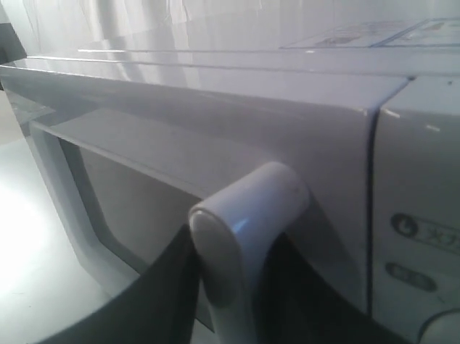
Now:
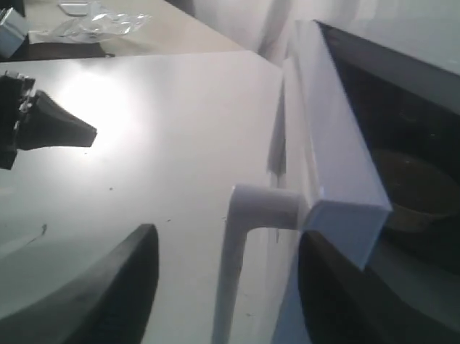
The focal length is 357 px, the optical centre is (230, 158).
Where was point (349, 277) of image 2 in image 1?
on the gripper
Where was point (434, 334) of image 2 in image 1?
on the gripper
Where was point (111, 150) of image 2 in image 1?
out of view
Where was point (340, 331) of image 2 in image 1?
on the gripper
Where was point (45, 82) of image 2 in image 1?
out of view
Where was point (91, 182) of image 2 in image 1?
out of view
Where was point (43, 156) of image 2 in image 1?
out of view
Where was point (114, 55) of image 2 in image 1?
out of view
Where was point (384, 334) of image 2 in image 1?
on the gripper
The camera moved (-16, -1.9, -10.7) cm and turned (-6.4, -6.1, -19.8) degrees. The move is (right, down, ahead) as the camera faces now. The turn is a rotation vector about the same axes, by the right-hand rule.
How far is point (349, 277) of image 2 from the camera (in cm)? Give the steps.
Same point in image 1: it moves with the camera, so can't triangulate
Depth ≈ 8.6 cm
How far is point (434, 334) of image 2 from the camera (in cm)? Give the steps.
Same point in image 1: it moves with the camera, so can't triangulate
Depth ≈ 6.4 cm
